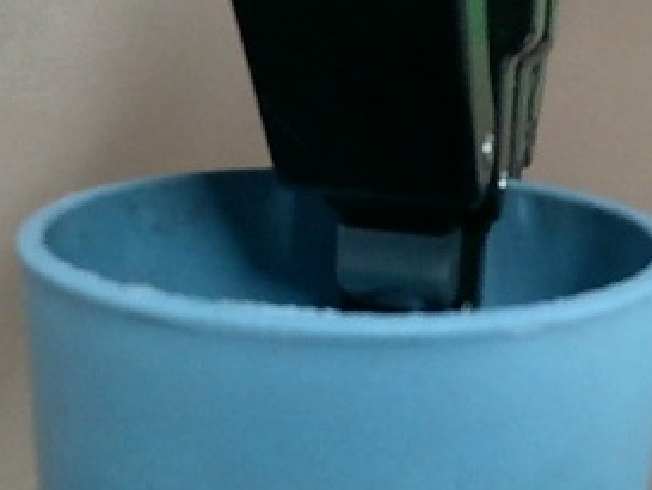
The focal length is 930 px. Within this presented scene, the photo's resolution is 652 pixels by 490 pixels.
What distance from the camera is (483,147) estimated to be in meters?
0.132

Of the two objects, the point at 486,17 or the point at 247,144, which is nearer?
the point at 486,17

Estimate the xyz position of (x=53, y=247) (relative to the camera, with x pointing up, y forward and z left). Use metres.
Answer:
(0.000, 0.118, 0.033)

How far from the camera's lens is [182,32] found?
506 millimetres

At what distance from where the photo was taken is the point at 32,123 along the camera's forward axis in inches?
18.92

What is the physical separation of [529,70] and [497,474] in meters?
0.077

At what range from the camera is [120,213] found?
0.138m

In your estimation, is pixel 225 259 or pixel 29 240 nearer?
pixel 29 240

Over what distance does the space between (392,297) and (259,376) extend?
0.204 feet

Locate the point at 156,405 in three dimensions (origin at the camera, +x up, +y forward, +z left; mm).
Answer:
(-16, 94, 16)

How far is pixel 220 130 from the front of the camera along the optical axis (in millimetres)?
507

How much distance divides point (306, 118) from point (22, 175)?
14.73 inches

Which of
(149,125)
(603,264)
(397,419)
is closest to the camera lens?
(397,419)

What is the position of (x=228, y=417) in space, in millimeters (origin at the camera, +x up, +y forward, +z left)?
(-16, 92, 9)

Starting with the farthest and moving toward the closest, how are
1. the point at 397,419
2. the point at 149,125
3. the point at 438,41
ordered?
1. the point at 149,125
2. the point at 438,41
3. the point at 397,419

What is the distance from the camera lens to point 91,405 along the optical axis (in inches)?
3.91

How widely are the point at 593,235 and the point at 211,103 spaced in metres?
0.385

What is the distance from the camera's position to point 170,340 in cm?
9.2

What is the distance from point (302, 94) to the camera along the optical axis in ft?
0.432

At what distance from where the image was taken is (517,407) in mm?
94

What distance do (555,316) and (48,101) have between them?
43.0cm

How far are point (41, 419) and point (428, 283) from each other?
62 mm

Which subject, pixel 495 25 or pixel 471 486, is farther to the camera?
pixel 495 25
